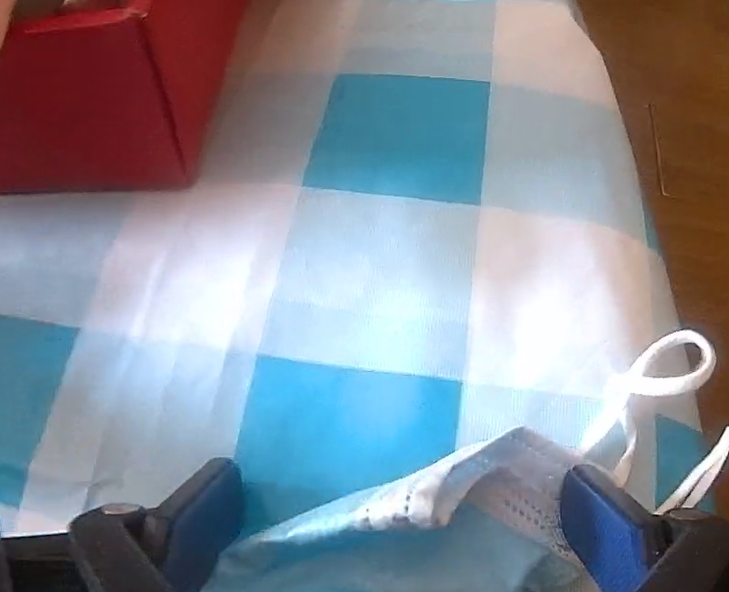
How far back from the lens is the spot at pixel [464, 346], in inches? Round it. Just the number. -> 7
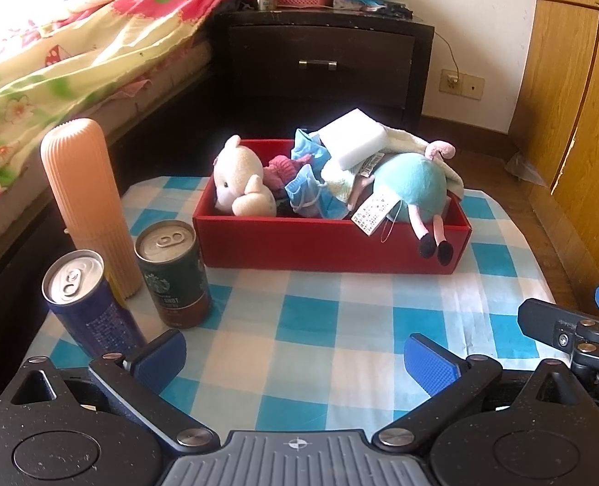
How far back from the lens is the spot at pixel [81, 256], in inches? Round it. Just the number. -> 9
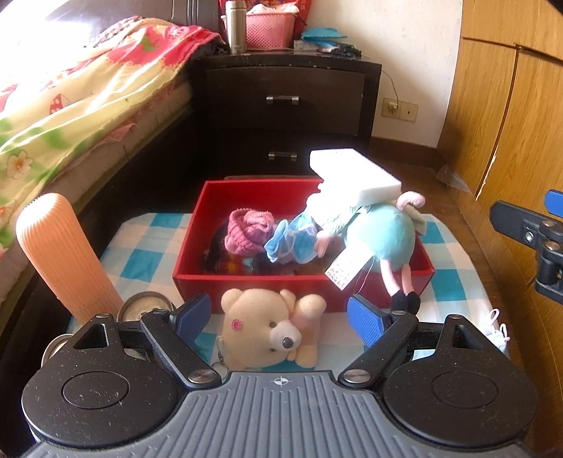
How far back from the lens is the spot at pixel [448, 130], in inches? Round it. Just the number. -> 37
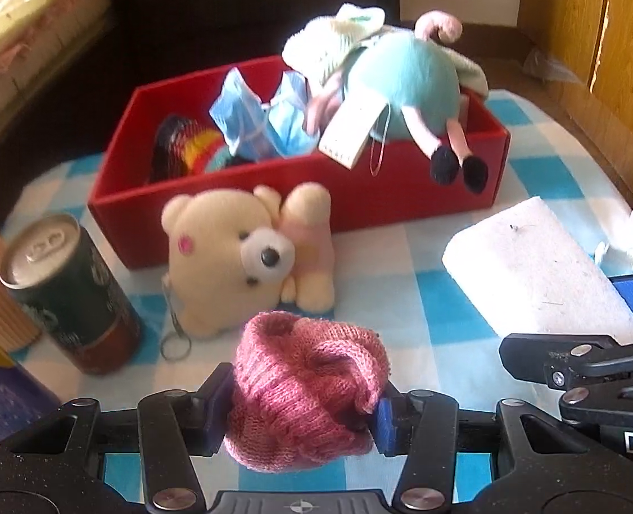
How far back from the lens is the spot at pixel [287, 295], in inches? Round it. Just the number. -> 9
